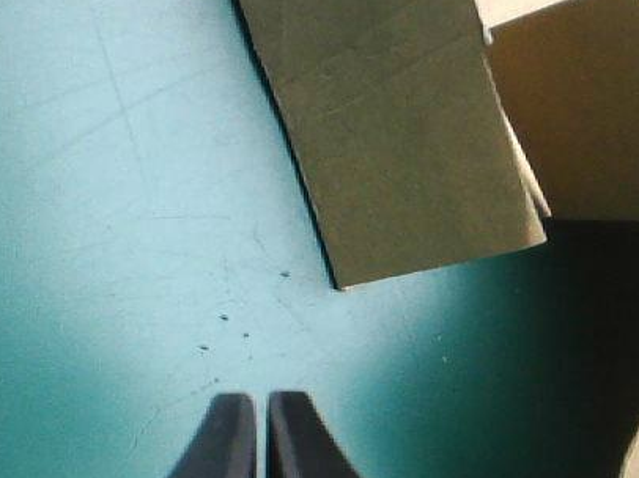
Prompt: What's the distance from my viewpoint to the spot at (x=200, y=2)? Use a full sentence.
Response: The spot at (x=200, y=2) is at a depth of 0.309 meters.

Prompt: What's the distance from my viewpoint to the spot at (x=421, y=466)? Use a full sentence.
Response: The spot at (x=421, y=466) is at a depth of 0.311 meters.

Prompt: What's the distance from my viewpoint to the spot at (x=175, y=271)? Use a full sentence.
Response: The spot at (x=175, y=271) is at a depth of 0.291 meters.

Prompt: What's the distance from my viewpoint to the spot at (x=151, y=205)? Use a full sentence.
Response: The spot at (x=151, y=205) is at a depth of 0.292 meters.

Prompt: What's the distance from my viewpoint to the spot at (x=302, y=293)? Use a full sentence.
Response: The spot at (x=302, y=293) is at a depth of 0.306 meters.

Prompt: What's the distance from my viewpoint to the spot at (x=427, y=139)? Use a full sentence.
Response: The spot at (x=427, y=139) is at a depth of 0.257 meters.

